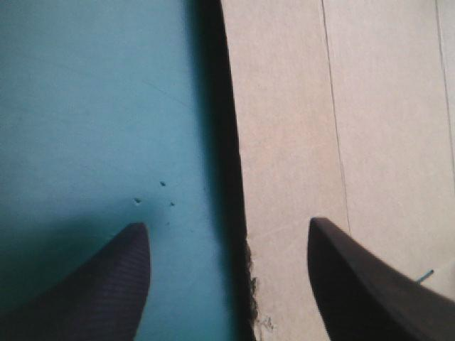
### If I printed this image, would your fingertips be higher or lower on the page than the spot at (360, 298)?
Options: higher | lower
higher

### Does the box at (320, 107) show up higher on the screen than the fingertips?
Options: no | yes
yes

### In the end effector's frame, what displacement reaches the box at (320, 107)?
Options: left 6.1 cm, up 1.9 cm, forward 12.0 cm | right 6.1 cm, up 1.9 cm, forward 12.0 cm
right 6.1 cm, up 1.9 cm, forward 12.0 cm

